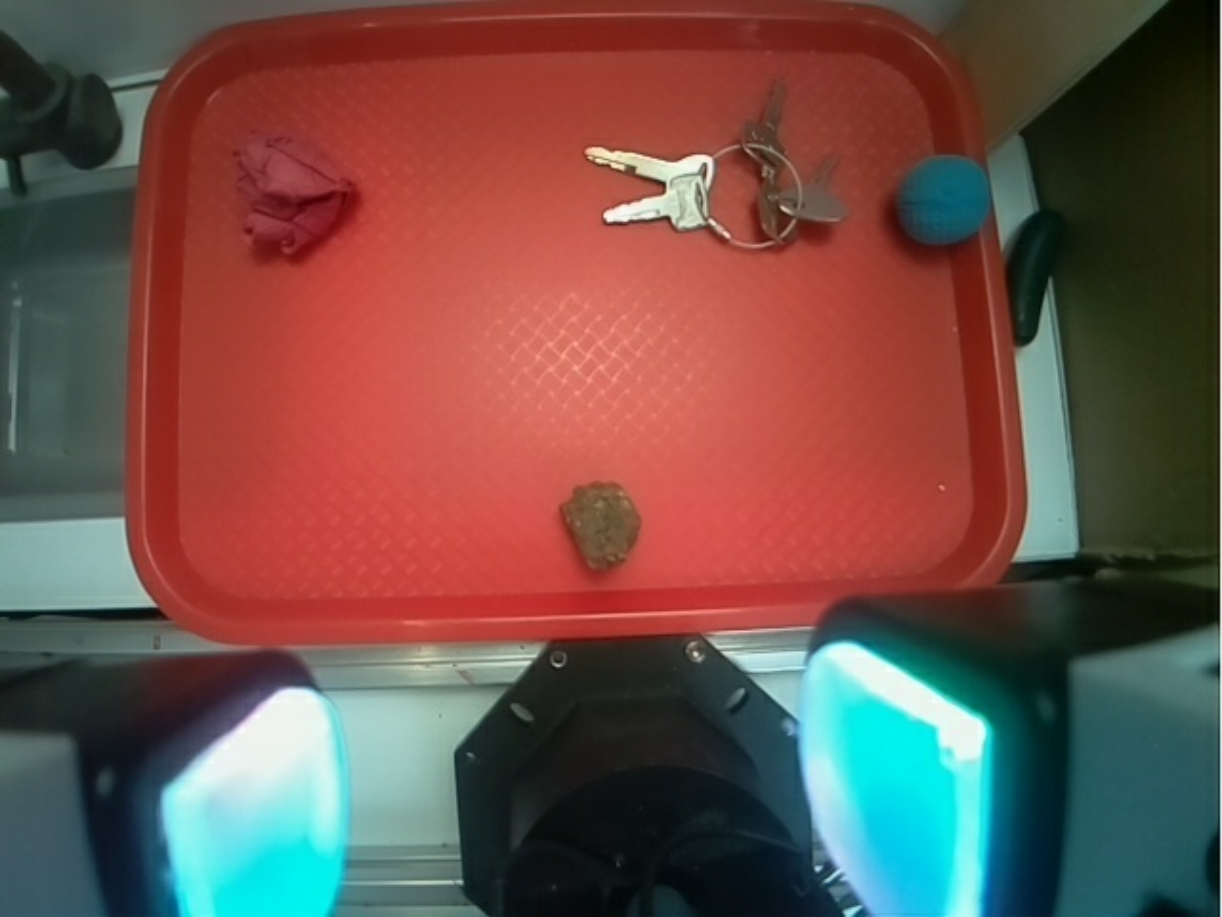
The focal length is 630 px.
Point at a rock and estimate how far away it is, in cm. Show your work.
Location: (598, 522)
Opposite edges: (584, 484), (623, 563)
Span in pixels = sqrt((623 - 584)^2 + (563 - 484)^2) = 88 px
Real span: about 3.7 cm
Distance from the camera = focal length * real span / span in pixels = 630 * 3.7 / 88 = 26.5 cm
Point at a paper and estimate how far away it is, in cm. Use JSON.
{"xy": [294, 190], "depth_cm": 28.1}
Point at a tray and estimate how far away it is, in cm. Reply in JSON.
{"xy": [571, 621], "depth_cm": 27.4}
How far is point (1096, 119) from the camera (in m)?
0.26
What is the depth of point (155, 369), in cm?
28.2
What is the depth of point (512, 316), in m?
0.30
